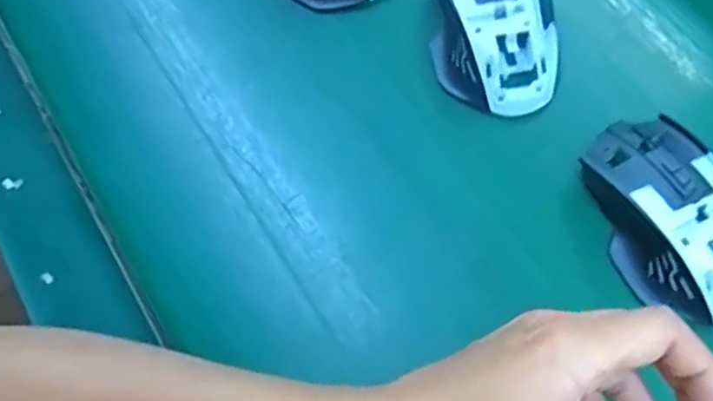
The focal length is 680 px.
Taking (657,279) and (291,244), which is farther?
(291,244)

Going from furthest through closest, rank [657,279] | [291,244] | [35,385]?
[291,244] → [657,279] → [35,385]

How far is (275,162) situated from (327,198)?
37 mm

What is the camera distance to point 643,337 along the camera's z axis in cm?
22.9

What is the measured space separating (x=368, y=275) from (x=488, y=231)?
7.1cm

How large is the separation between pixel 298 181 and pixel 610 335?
7.97 inches

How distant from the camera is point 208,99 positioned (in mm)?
402

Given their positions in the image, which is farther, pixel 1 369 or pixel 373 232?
pixel 373 232

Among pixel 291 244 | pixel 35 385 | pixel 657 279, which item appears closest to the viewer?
pixel 35 385

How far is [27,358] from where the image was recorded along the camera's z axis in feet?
0.942

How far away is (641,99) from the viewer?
378 mm

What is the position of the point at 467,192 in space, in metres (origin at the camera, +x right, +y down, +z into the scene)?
(0.063, -0.005, 0.378)

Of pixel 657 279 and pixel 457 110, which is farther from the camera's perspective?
pixel 457 110

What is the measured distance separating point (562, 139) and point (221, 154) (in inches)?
7.63

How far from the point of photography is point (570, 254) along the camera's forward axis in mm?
352

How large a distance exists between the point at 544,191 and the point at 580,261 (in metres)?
0.045

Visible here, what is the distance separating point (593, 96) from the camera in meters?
0.379

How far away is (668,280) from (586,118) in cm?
10.3

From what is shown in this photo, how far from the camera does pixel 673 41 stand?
40.1 cm

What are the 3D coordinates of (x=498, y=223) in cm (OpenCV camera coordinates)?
(7.9, 1.3, 36.9)

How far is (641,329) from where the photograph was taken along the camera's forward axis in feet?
0.755

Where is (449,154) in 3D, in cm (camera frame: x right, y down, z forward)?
(5.5, -2.7, 38.8)

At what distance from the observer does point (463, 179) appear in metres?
0.381
